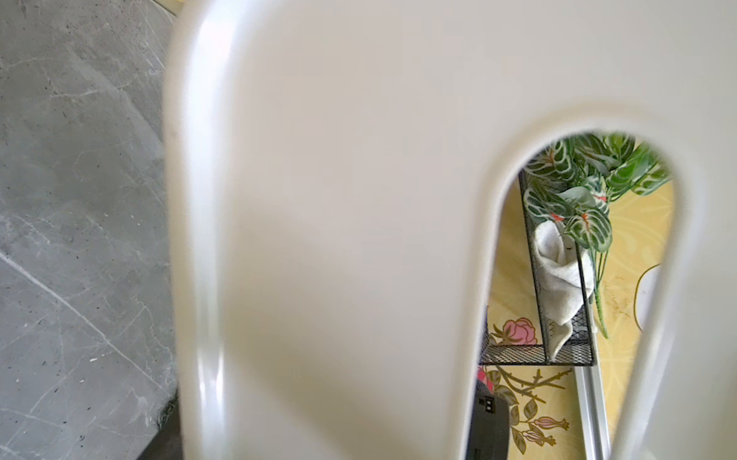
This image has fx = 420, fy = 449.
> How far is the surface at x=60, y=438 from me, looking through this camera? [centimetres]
Depth: 26.2 cm.
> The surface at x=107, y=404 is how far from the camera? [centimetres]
Roughly 30.2 cm.
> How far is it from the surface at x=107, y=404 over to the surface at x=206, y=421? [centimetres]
The distance is about 30.7 cm.
